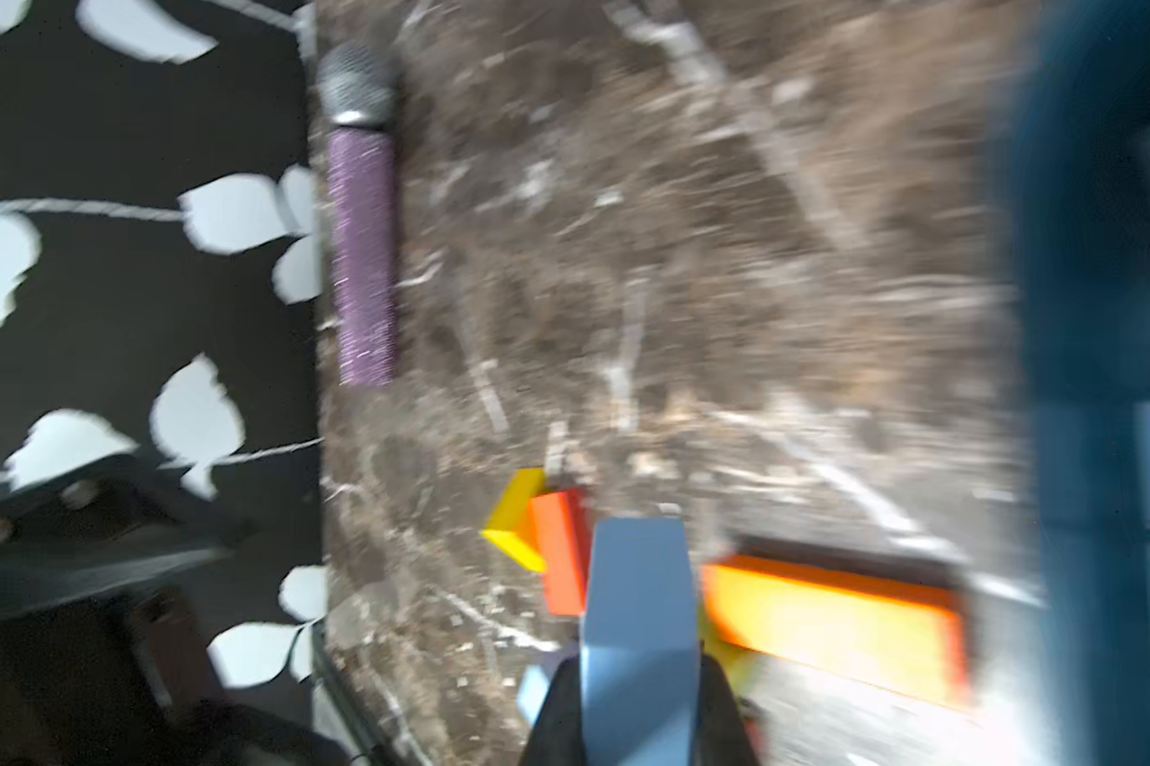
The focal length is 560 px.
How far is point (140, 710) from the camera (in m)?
0.19
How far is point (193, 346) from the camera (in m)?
0.58
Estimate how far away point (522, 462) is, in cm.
34.3
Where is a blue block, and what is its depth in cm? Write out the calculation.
Location: (640, 626)
Opposite edges: (581, 684), (698, 684)
Size in pixels = 698 - 581 = 117 px
Real size ≈ 1.5 cm
Depth = focal length * real size / size in pixels = 560 * 1.5 / 117 = 7.2 cm
